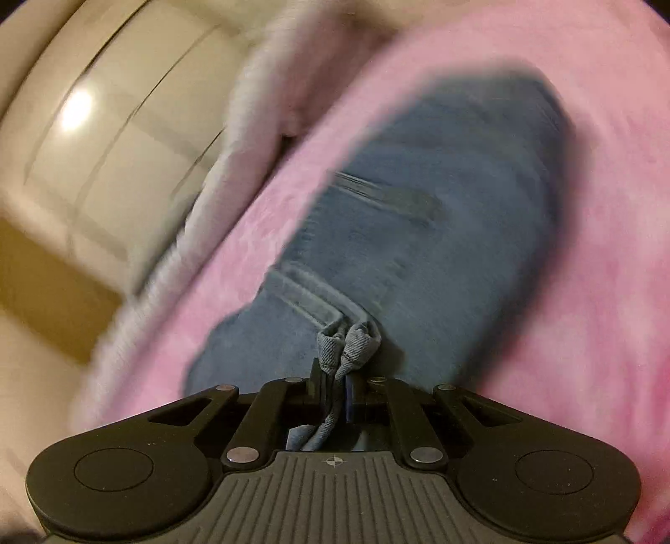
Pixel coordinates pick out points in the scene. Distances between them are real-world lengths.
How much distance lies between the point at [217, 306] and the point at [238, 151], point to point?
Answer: 363 millimeters
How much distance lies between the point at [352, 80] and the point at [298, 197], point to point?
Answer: 415 millimeters
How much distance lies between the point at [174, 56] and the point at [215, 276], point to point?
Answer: 1850 millimeters
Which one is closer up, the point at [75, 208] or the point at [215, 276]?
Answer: the point at [215, 276]
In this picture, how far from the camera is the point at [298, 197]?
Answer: 478 millimeters
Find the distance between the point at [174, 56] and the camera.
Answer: 1399 millimeters
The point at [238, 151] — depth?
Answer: 634 millimeters
